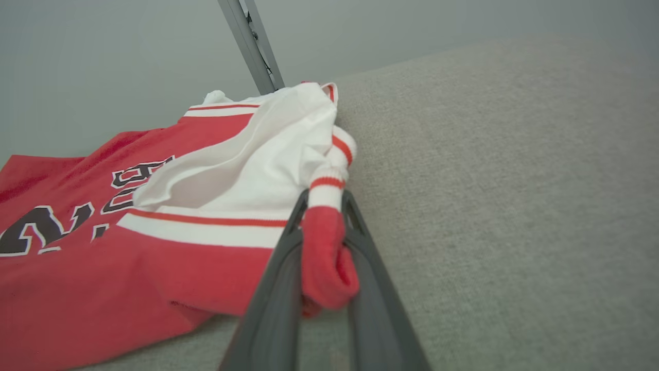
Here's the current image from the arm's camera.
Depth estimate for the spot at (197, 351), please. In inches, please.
It's roughly 4.3 inches from the lens.
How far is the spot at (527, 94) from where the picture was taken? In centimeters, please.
Roughly 18.9 centimeters from the viewpoint.
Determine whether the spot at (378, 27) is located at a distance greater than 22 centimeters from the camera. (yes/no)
yes
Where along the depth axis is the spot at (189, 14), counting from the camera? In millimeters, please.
Estimated at 480 millimeters.
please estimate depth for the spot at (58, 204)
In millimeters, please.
198 millimeters or so.
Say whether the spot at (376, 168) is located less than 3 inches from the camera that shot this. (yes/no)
no
